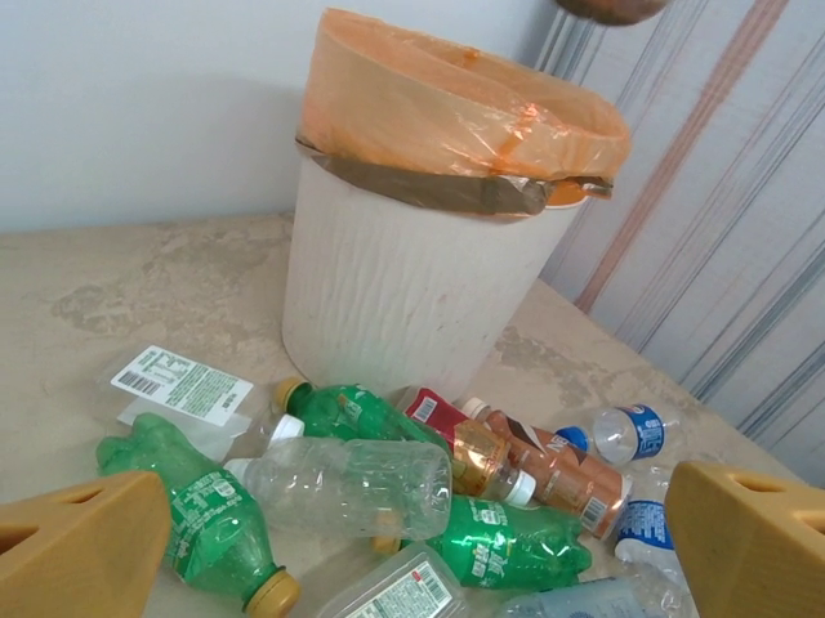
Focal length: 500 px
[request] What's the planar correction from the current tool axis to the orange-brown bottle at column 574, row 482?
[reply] Right: 13.8 cm; down: 24.6 cm.
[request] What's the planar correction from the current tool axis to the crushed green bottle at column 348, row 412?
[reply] Left: 4.9 cm; down: 17.9 cm.
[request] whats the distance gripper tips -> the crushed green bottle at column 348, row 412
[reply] Roughly 31.3 cm.
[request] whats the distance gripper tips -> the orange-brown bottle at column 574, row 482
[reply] Roughly 37.3 cm.
